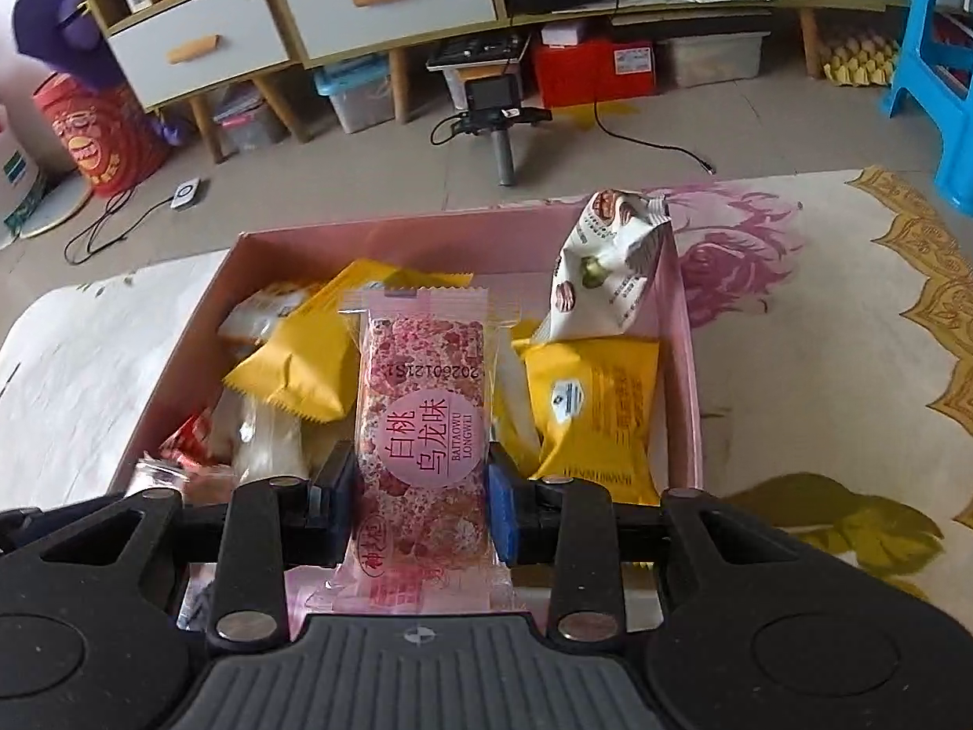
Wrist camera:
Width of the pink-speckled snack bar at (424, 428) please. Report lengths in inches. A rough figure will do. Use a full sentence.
The width of the pink-speckled snack bar at (424, 428) is 1 in.
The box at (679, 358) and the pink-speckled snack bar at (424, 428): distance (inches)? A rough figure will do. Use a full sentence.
The box at (679, 358) and the pink-speckled snack bar at (424, 428) are 6 in apart.
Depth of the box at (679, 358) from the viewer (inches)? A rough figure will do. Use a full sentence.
The distance from the camera to the box at (679, 358) comes out to 9 in.
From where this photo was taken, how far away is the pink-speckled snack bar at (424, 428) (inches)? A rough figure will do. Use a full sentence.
Seen from the camera, the pink-speckled snack bar at (424, 428) lies at a depth of 5 in.
